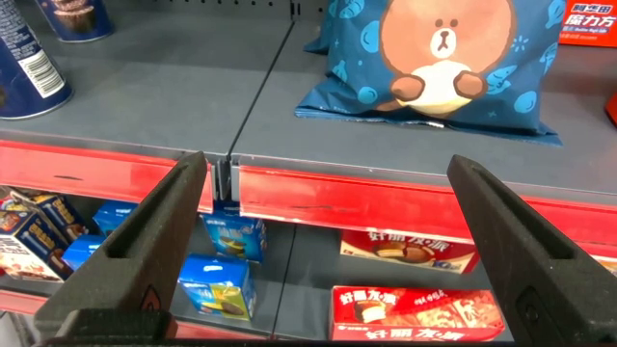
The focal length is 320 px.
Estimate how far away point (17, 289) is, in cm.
58.2
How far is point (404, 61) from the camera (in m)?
0.223
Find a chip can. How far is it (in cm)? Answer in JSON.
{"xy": [35, 90], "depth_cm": 28.1}
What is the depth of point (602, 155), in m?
0.237
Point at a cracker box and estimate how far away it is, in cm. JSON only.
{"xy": [215, 280], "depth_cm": 48.6}
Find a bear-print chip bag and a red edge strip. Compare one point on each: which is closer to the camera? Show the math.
Bear-print chip bag: pixel (440, 63), depth ≈ 22.0 cm
Red edge strip: pixel (89, 173), depth ≈ 26.4 cm
Depths: 22.0 < 26.4
Closer: bear-print chip bag
